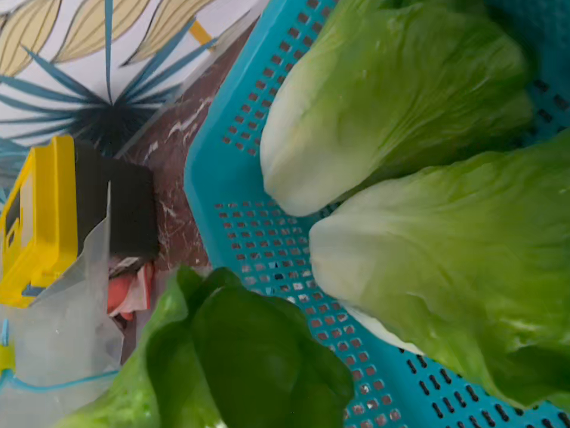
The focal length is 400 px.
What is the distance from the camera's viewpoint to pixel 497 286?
198 mm

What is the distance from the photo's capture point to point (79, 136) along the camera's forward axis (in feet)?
2.310

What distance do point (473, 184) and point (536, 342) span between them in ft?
0.241

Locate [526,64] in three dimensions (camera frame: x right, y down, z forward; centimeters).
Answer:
(11.9, -6.9, 24.0)

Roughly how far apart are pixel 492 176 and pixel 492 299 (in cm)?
5.6

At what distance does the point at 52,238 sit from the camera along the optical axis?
469mm

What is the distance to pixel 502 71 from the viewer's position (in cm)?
24.1

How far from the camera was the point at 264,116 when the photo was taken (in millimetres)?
355

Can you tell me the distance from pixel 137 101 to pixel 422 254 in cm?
55.7

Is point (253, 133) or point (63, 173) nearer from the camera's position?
point (253, 133)

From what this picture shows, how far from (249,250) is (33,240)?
0.322 meters

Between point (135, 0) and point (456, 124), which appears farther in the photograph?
point (135, 0)

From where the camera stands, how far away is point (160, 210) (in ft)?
1.971

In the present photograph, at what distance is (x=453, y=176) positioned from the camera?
0.778 ft

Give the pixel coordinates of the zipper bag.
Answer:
(28, 394)

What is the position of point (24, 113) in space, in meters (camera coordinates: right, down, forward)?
(-0.437, -0.159, 0.619)

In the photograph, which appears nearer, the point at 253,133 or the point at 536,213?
the point at 536,213

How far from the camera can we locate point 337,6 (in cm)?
29.3
